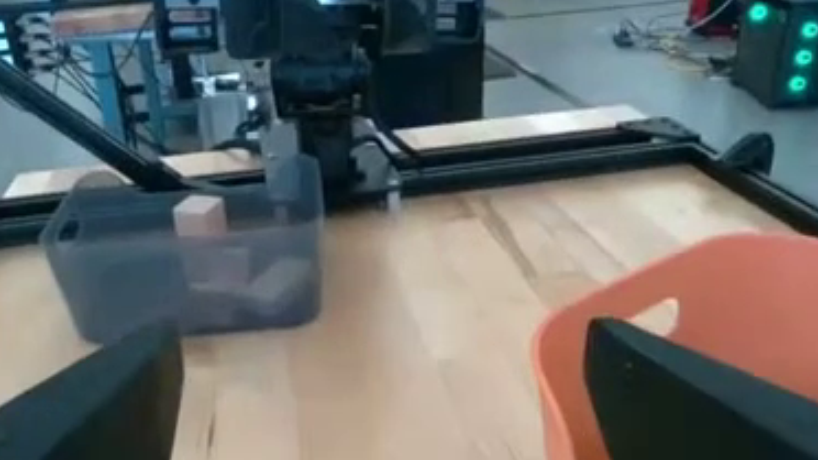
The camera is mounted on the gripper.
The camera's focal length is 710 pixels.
Is a rightward sweep from the image centre the one that risks meeting the tan block at (203, 216)?
(1) yes
(2) no
-> 2
To set a sponge in the same half of the image as the part of the tray at (188, 260), should the robot put it in the left or right half?
(1) right
(2) left
-> 2
